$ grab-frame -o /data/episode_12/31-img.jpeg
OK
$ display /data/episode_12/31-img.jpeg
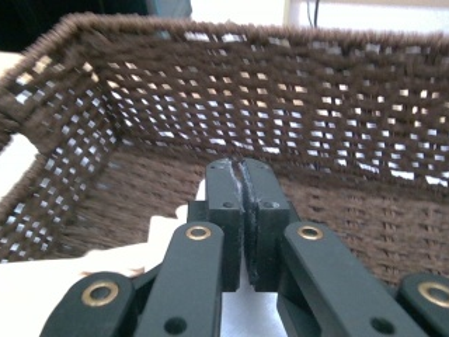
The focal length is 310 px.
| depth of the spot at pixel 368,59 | 18 centimetres |
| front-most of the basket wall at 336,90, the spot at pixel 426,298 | the spot at pixel 426,298 |
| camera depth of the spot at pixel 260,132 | 25 centimetres |
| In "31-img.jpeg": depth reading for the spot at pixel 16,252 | 18 centimetres |
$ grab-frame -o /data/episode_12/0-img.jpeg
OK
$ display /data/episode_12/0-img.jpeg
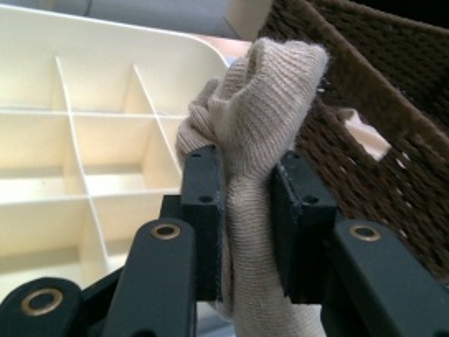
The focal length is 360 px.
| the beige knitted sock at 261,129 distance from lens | 9 centimetres |
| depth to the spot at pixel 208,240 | 7 centimetres |
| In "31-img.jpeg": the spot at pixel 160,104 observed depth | 25 centimetres |
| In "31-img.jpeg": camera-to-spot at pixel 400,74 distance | 18 centimetres |
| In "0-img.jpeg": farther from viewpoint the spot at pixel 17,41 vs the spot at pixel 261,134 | the spot at pixel 17,41 |
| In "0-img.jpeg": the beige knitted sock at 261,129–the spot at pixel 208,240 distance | 3 centimetres |
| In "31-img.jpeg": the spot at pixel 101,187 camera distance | 26 centimetres |
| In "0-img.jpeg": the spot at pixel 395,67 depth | 49 centimetres |
